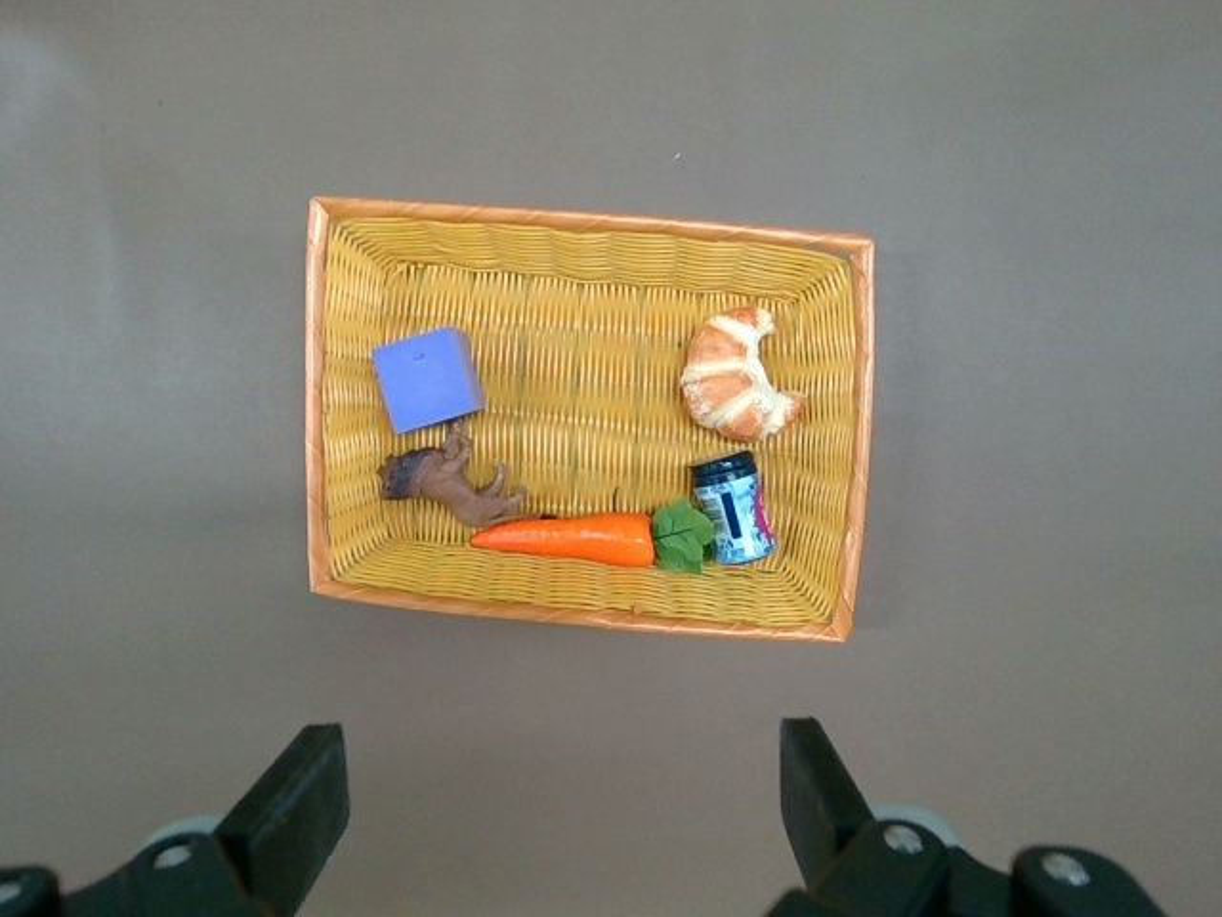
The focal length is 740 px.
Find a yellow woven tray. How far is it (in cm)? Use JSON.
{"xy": [579, 306], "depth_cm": 56.9}
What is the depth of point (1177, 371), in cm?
56.4
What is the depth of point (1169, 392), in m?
0.565
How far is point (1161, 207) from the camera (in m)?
0.556
